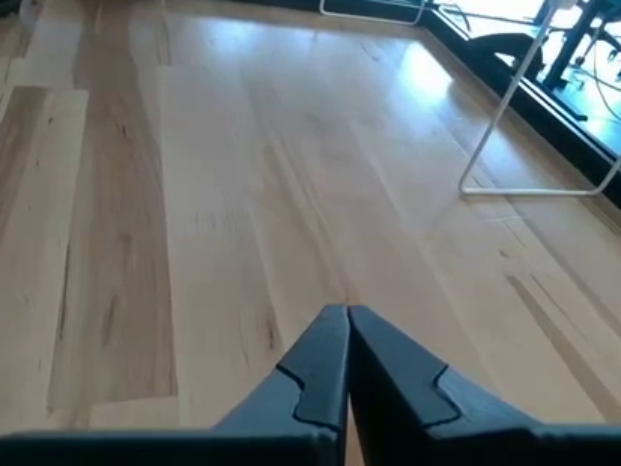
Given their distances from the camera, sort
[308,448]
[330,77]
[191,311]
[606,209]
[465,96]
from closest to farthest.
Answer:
1. [308,448]
2. [191,311]
3. [606,209]
4. [330,77]
5. [465,96]

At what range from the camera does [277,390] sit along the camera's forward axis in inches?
2.61

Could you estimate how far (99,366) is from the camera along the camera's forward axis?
180 millimetres

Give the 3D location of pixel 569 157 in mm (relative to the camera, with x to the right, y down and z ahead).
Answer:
(212, -62, 400)

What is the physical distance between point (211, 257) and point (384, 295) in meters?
0.086

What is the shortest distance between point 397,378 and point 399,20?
594mm

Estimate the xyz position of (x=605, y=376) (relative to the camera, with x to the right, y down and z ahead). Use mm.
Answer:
(140, 68, 230)

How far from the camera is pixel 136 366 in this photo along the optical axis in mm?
183

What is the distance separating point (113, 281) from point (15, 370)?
5.2 centimetres

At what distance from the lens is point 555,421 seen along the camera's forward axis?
0.205 m

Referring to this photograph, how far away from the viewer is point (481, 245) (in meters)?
0.287

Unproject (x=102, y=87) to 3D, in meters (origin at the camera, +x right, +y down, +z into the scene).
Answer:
(-0.141, -0.098, 0.329)

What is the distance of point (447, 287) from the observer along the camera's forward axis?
0.831 ft

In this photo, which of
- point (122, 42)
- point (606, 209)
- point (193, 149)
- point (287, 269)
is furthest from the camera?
point (122, 42)

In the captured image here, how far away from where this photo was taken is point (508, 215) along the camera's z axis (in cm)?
31.9

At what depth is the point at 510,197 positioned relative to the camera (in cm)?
33.6

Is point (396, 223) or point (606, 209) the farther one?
point (606, 209)

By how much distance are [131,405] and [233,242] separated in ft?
0.314

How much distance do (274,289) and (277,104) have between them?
18.5cm

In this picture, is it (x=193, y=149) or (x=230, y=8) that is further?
(x=230, y=8)

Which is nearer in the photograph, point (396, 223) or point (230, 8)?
point (396, 223)

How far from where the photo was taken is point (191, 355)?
191mm

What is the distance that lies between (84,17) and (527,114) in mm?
396
